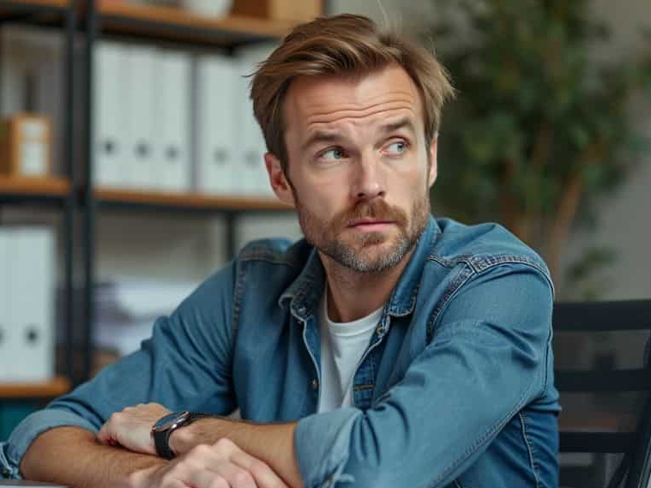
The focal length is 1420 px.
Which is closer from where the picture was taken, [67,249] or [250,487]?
[250,487]

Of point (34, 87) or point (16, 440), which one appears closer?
point (16, 440)

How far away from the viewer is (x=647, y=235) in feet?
14.1

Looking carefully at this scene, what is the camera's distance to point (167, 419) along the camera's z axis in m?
1.55

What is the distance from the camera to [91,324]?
3.46 meters

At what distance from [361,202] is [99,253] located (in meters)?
2.22

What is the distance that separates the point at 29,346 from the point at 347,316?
5.61 feet

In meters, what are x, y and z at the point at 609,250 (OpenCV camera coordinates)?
(0.86, 0.02, 4.35)

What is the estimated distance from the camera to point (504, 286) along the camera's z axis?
158 centimetres

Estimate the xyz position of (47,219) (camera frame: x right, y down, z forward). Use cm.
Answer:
(-75, -7, 378)

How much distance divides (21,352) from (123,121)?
2.09ft

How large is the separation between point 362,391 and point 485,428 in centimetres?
29

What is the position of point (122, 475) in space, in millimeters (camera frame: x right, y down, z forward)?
(-207, 236, 1435)

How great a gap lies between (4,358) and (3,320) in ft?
0.30

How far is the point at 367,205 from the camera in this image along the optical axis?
1.74 meters

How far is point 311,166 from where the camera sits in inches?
70.5

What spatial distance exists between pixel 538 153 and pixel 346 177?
262 cm

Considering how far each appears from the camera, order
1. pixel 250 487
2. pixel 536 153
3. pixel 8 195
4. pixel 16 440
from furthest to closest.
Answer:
1. pixel 536 153
2. pixel 8 195
3. pixel 16 440
4. pixel 250 487

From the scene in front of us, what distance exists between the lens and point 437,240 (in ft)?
5.79

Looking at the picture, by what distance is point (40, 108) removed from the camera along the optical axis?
11.8 ft

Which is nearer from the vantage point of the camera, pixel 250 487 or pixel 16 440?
pixel 250 487

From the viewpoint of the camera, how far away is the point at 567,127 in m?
4.22

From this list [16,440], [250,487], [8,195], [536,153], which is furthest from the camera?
[536,153]
